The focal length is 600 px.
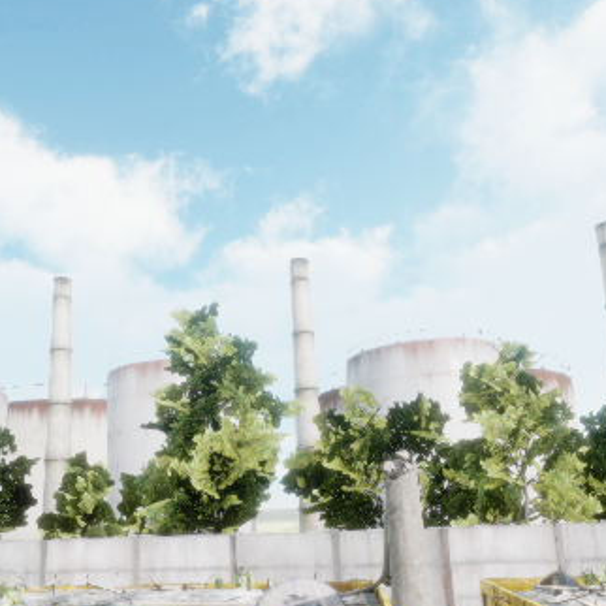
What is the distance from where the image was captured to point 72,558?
16334mm

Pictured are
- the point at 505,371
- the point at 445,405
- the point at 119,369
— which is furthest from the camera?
the point at 119,369

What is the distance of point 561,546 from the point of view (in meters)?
15.8

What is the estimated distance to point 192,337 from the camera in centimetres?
2025

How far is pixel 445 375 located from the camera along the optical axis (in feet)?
155

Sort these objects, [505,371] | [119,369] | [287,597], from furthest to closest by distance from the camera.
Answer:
[119,369]
[505,371]
[287,597]

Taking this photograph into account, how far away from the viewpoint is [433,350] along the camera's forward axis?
4809 cm

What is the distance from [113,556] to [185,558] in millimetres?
2174

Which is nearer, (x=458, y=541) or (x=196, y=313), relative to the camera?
(x=458, y=541)

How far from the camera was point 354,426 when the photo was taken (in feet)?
73.3

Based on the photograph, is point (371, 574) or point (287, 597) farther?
point (371, 574)

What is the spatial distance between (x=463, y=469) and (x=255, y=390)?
730cm

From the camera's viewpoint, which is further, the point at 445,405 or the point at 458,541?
the point at 445,405

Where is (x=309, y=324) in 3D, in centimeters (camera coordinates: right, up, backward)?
(31, -219, -5046)

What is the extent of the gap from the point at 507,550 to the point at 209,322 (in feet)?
36.9

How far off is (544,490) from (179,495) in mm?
11296

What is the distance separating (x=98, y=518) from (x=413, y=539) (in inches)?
991

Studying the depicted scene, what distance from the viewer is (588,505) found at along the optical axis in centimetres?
1675

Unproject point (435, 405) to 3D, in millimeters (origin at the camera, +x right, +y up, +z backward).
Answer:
(4833, -4002, -22742)

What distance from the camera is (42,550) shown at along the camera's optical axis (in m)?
16.4

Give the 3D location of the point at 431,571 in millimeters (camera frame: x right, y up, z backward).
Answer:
(3424, -7278, -15699)

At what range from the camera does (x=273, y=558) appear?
16.0 meters

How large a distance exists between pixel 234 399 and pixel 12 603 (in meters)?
10.9
